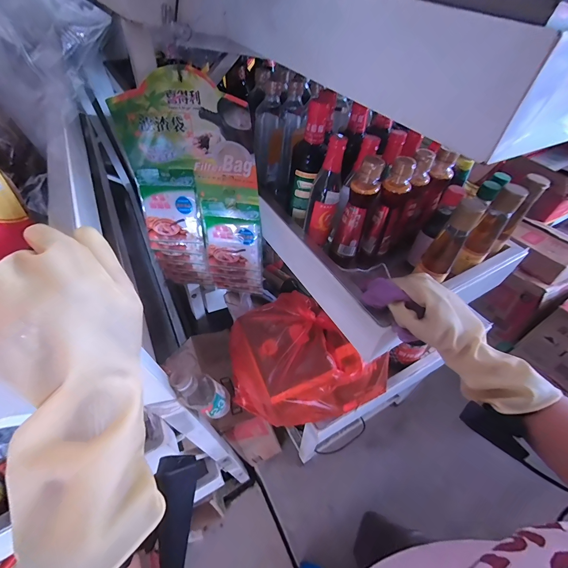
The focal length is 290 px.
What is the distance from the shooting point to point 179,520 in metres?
0.220

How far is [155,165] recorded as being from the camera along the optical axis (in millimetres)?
615

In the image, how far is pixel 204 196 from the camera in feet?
2.109

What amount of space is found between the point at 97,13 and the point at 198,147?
27.7 centimetres

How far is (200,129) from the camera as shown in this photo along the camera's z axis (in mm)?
564

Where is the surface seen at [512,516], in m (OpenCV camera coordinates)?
(0.885, 0.900, 1.125)

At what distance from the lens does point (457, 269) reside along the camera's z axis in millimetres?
536

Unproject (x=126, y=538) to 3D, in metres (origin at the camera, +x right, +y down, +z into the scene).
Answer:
(-0.099, 0.159, 0.182)

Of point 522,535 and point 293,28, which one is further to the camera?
point 293,28

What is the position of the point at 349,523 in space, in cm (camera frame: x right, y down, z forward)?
(24.6, 89.8, 108.9)

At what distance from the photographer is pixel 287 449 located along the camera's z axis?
119.3cm

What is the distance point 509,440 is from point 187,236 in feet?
2.196

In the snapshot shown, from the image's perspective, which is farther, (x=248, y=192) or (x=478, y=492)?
(x=478, y=492)

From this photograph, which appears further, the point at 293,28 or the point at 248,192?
the point at 248,192

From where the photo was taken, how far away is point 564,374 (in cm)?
106.9

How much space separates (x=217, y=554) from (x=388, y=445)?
30.93 inches

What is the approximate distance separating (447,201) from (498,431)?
0.338 meters

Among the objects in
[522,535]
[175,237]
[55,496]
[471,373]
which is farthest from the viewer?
[175,237]

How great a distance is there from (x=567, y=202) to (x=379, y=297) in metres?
1.197

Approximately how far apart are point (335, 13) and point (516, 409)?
51.7 centimetres

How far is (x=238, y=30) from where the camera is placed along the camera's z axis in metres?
0.480

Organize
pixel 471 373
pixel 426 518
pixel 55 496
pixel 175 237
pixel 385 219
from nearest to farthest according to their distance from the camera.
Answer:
pixel 55 496
pixel 471 373
pixel 385 219
pixel 175 237
pixel 426 518

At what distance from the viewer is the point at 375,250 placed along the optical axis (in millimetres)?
547
